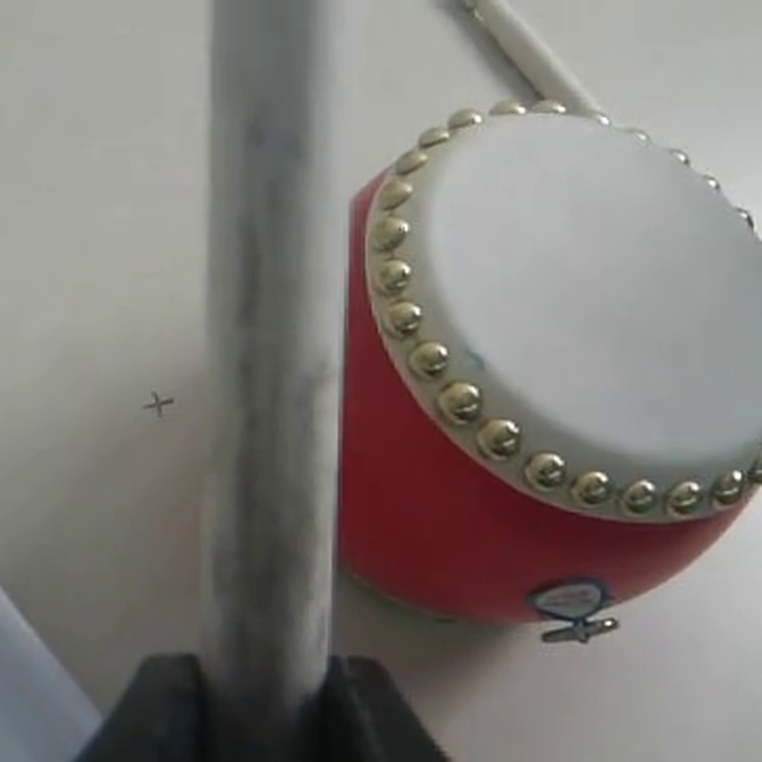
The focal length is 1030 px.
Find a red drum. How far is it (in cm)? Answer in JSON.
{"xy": [580, 366], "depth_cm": 24.2}
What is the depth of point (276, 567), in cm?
10.5
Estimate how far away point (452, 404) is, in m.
0.236
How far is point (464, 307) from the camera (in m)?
0.241
